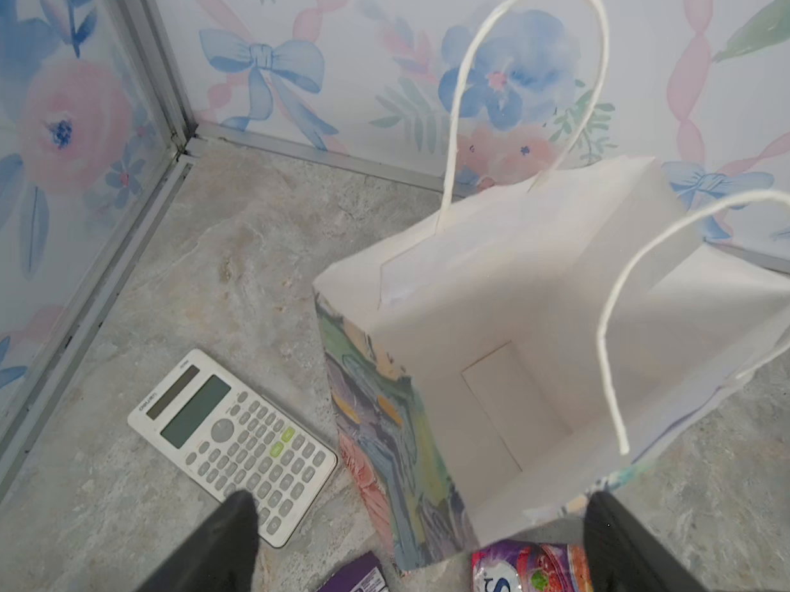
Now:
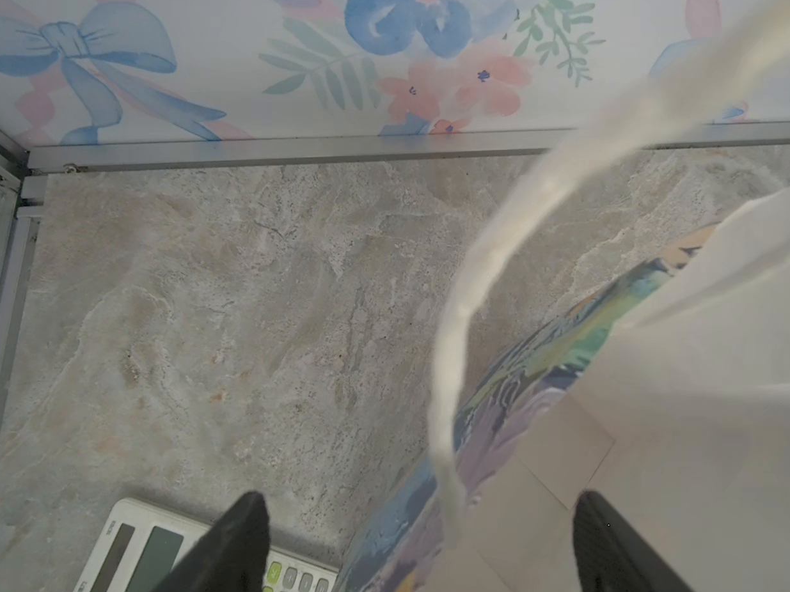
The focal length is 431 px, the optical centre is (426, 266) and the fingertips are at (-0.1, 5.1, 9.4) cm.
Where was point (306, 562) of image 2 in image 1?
[312, 436]
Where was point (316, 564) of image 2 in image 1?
[319, 441]
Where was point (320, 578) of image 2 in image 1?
[319, 451]
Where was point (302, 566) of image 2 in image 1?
[309, 438]
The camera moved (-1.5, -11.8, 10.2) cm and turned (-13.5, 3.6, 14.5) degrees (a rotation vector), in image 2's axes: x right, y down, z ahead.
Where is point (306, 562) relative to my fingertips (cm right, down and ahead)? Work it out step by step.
Match in image 1: (312, 436)
Lens distortion: small
Corrected for the turn = (312, 436) rotated by (13.5, -3.6, -14.5) degrees = (323, 354)
Disparity in y = 354 − 562 = -208 px
Pixels from centre = 354 − 266 = 88 px
Depth = (focal length × move down − pixels from centre × move ahead) / disparity = (431 × (-11.8) − 88 × 10.2) / (-208) = (-5085.8 − 897.6) / (-208) = -5983.4 / (-208) = 28.8 cm
Right of the camera ≈ -8.0 cm
Down from the camera ≈ 18.5 cm
From the fingertips = (right, down, depth) − fingertips = (-8.0, 18.5, 28.8) − (-0.1, 5.1, 9.4) = (-7.9, 13.4, 19.4) cm
Between the fingers? no
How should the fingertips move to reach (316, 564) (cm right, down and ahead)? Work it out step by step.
Match in image 1: (319, 441)
Lens distortion: small
Corrected for the turn = (319, 441) rotated by (13.5, -3.6, -14.5) degrees = (331, 356)
Disparity in y = 356 − 564 = -208 px
Pixels from centre = 356 − 266 = 90 px
Depth = (focal length × move down − pixels from centre × move ahead) / disparity = (431 × (-11.8) − 90 × 10.2) / (-208) = (-5085.8 − 918) / (-208) = -6003.8 / (-208) = 28.9 cm
Right of the camera ≈ -7.4 cm
Down from the camera ≈ 18.7 cm
From the fingertips = (right, down, depth) − fingertips = (-7.4, 18.7, 28.9) − (-0.1, 5.1, 9.4) = (-7.3, 13.6, 19.5) cm
Between the fingers? no
